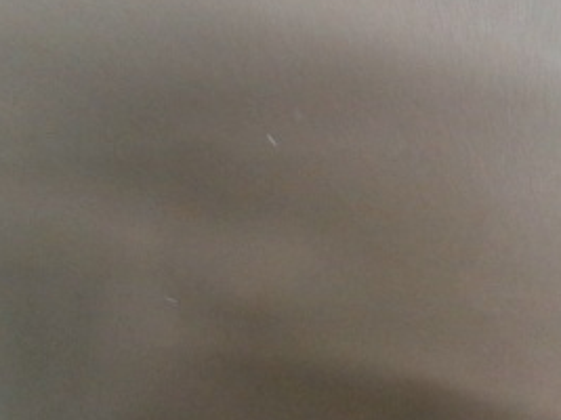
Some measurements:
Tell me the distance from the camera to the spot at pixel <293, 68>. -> 7.3 inches.
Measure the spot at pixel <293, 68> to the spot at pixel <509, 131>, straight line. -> 2.0 inches.
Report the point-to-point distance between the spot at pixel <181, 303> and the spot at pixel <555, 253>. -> 3.7 inches.
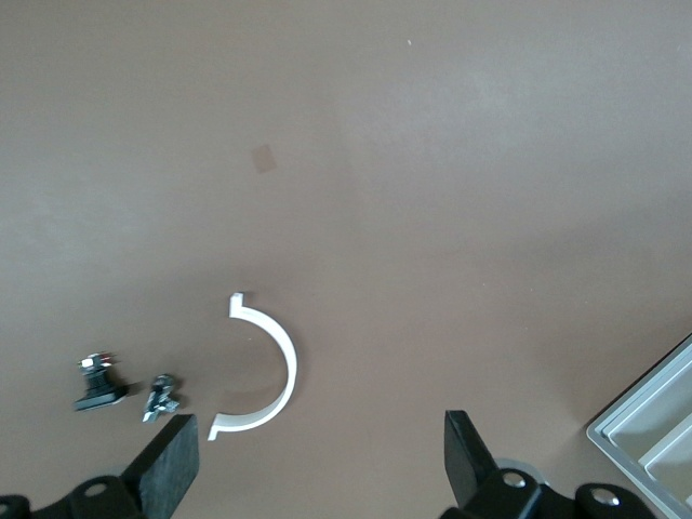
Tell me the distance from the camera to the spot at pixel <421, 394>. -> 21.9 inches.
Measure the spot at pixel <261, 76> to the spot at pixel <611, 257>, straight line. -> 19.2 inches.
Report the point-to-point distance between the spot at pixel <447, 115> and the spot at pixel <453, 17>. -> 4.2 inches.
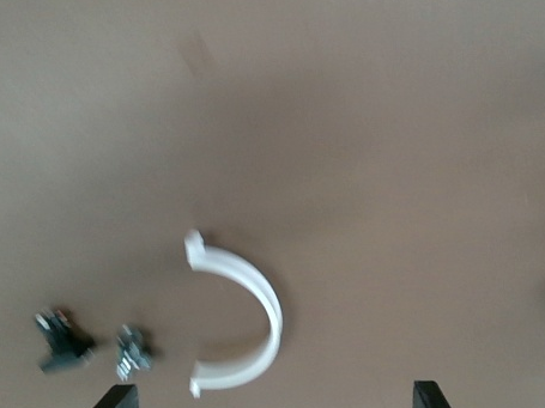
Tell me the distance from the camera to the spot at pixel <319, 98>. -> 15.3 inches.
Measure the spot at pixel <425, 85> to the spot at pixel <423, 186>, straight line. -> 3.5 inches.
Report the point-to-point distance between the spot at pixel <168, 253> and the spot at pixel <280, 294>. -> 4.7 inches.
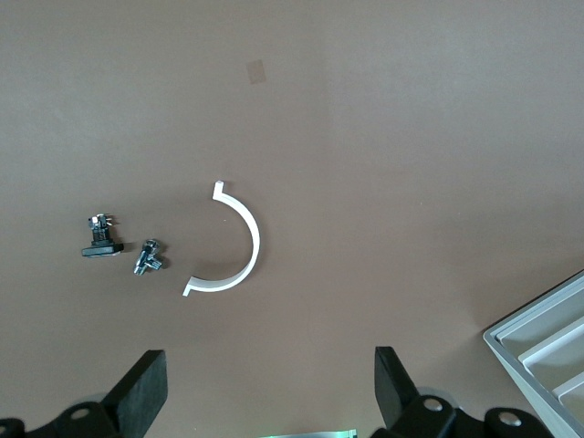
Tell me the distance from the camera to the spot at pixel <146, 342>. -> 24.1 inches.
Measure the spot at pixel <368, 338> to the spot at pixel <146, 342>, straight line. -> 15.1 inches.
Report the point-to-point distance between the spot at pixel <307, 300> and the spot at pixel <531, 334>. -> 14.3 inches.
